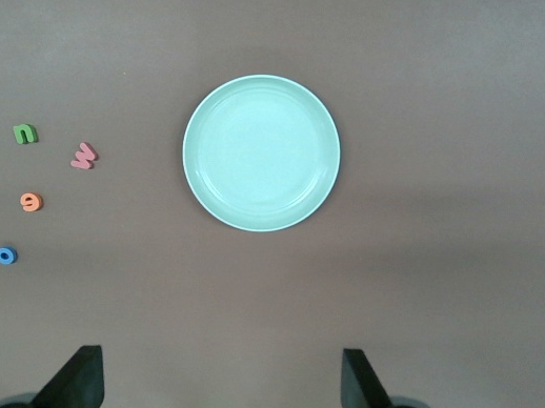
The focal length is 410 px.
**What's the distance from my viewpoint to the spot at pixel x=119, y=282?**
0.581 m

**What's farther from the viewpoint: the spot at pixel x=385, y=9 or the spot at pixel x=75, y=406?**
the spot at pixel x=385, y=9

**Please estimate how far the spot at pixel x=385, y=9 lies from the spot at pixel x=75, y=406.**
0.522 m

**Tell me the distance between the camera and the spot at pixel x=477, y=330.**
0.618 m

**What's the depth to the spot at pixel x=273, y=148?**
0.535 m

